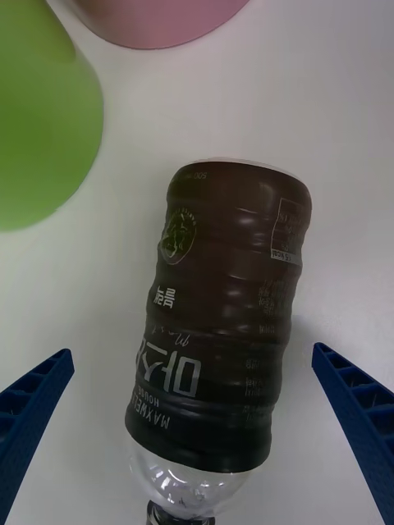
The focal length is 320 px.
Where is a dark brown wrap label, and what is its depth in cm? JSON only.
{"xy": [222, 335], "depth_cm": 12.4}
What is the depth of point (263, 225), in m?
0.13
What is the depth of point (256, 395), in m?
0.13
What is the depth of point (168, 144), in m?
0.20
